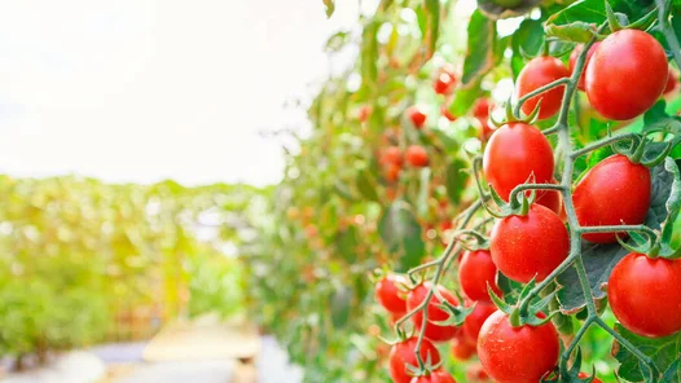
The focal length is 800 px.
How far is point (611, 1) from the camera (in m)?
0.343
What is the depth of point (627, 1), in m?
0.341
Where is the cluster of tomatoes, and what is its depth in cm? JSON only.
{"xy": [536, 258], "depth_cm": 28.2}
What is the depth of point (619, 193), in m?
0.277
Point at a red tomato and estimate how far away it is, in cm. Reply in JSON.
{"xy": [627, 74], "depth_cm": 28.6}
